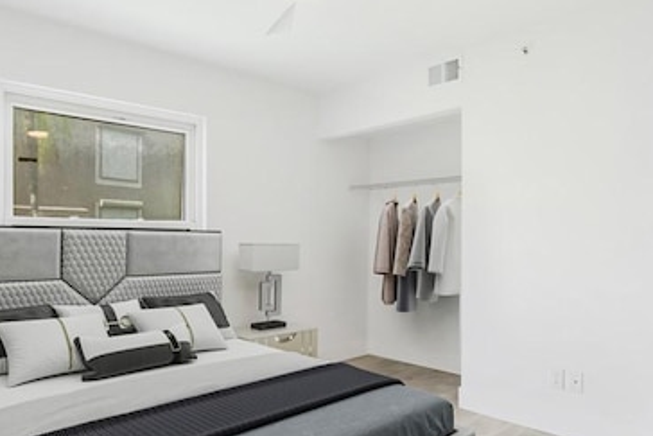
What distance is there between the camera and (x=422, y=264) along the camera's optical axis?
4173 mm

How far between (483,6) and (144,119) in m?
2.37

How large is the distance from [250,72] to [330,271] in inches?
75.2

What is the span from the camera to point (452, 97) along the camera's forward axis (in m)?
3.81

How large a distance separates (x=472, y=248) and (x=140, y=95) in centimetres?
254

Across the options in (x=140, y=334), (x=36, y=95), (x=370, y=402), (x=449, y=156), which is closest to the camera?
(x=370, y=402)

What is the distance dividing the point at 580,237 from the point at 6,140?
11.4 feet

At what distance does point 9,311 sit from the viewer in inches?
106

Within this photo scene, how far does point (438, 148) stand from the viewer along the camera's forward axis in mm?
4688

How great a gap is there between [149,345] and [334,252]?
2546 millimetres

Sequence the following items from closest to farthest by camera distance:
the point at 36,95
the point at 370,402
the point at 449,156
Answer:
the point at 370,402, the point at 36,95, the point at 449,156

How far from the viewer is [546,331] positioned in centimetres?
326

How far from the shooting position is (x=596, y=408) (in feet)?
9.92

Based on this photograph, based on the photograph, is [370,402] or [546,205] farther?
[546,205]

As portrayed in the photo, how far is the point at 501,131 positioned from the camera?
11.5 ft

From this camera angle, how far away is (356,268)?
5129mm

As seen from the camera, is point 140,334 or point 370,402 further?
point 140,334

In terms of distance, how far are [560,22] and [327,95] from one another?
6.88 ft

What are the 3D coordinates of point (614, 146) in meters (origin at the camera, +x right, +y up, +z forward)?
(1.61, 0.40, 3.01)

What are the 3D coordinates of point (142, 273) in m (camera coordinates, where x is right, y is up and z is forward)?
(-1.23, -0.37, 3.45)

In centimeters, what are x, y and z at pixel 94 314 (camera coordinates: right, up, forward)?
(-126, -52, 277)

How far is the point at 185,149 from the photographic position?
158 inches
